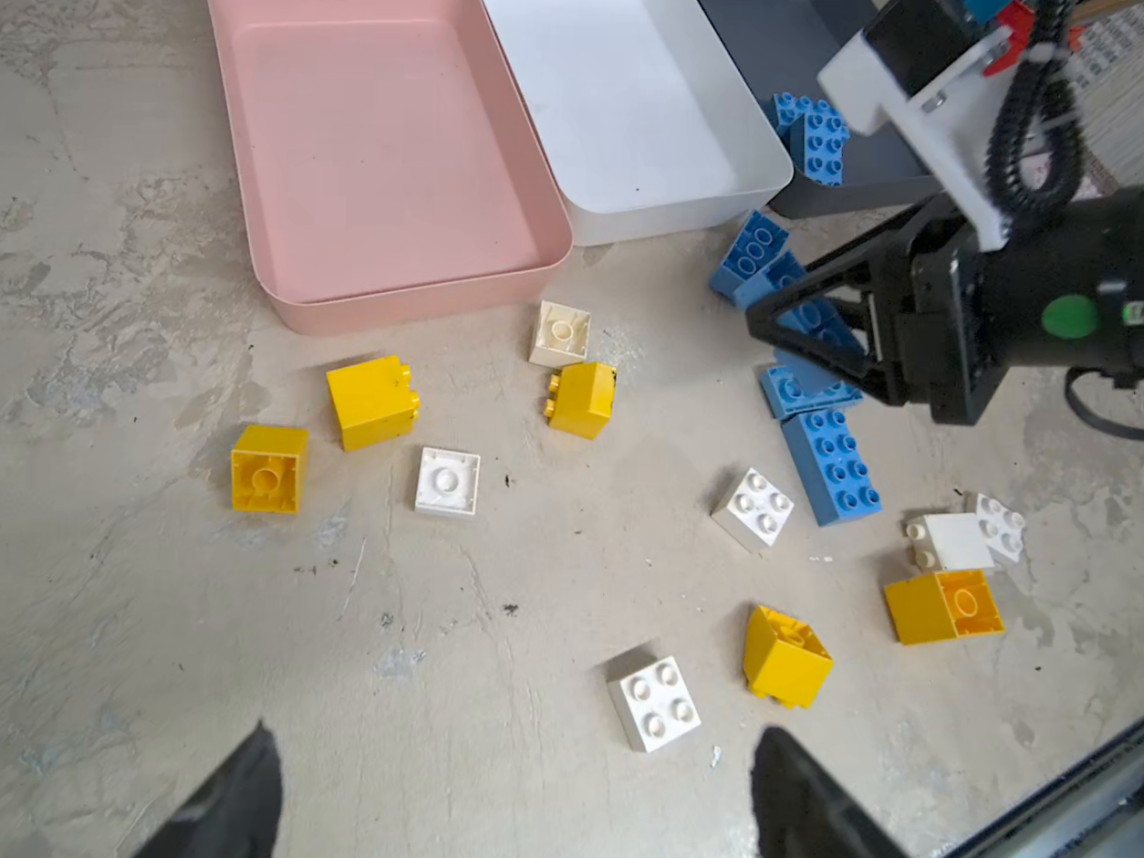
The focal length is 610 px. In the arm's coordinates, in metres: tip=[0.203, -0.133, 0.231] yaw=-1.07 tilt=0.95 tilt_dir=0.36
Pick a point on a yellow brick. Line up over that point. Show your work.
Yellow brick: at (377, 405)
Spot straight below the gripper: (423, 747)
Gap right in the picture ~ -0.033 m
Gap up in the picture ~ 0.147 m
Picture right, in the arm's axes = (cos(yaw), sin(yaw)) = (cos(-1.07), sin(-1.07)) = (0.480, -0.877)
Picture up, in the arm's axes = (-sin(yaw), cos(yaw)) = (0.877, 0.480)
Move = gap right * picture right + gap up * picture up = -0.033 * (0.480, -0.877) + 0.147 * (0.877, 0.480) = (0.113, 0.100) m
Target = tip + move = (0.203, -0.133) + (0.113, 0.100) = (0.316, -0.033) m
Length of the move = sqrt(0.113**2 + 0.100**2) = 0.151 m
Lined up before the move (within 0.02 m)? 0.151 >= 0.02, so no
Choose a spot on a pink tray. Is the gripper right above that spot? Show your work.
Pink tray: at (407, 219)
Spot straight below the gripper: (423, 747)
Gap right in the picture ~ -0.026 m
Gap up in the picture ~ 0.289 m
Picture right, in the arm's axes = (cos(yaw), sin(yaw)) = (cos(-1.07), sin(-1.07)) = (0.480, -0.877)
Picture up, in the arm's axes = (-sin(yaw), cos(yaw)) = (0.877, 0.480)
Move = gap right * picture right + gap up * picture up = -0.026 * (0.480, -0.877) + 0.289 * (0.877, 0.480) = (0.241, 0.162) m
Target = tip + move = (0.203, -0.133) + (0.241, 0.162) = (0.444, 0.029) m
Length of the move = sqrt(0.241**2 + 0.162**2) = 0.290 m
Lined up (within 0.02 m)? 0.290 >= 0.02, so no
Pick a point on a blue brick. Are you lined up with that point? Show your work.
Blue brick: at (820, 443)
Spot straight below the gripper: (423, 747)
Gap right in the picture ~ 0.230 m
Gap up in the picture ~ 0.150 m
Picture right, in the arm's axes = (cos(yaw), sin(yaw)) = (cos(-1.07), sin(-1.07)) = (0.480, -0.877)
Picture up, in the arm's axes = (-sin(yaw), cos(yaw)) = (0.877, 0.480)
Move = gap right * picture right + gap up * picture up = 0.230 * (0.480, -0.877) + 0.150 * (0.877, 0.480) = (0.242, -0.130) m
Target = tip + move = (0.203, -0.133) + (0.242, -0.130) = (0.445, -0.263) m
Length of the move = sqrt(0.242**2 + (-0.130)**2) = 0.275 m
Lined up (within 0.02 m)? 0.275 >= 0.02, so no
